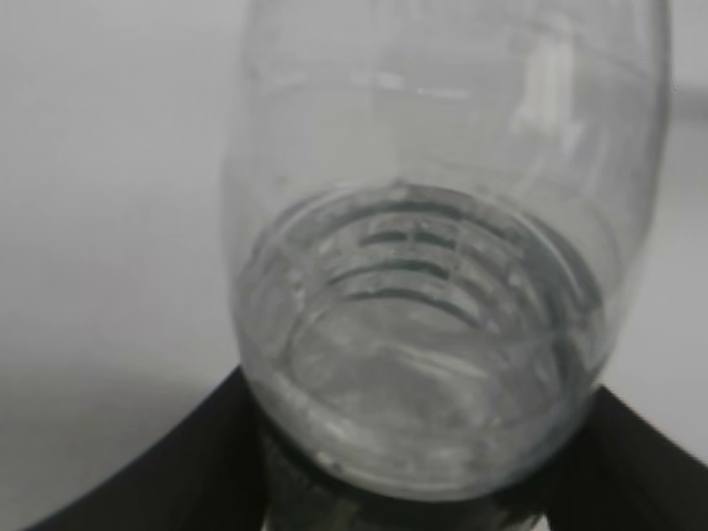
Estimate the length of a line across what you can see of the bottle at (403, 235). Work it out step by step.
Actual size ≈ 17.7 cm
Endpoints: (225, 235), (645, 235)
Size in pixels = 645 - 225 = 420 px
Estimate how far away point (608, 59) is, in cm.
41.3
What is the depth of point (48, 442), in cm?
16.7
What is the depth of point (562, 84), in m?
0.383
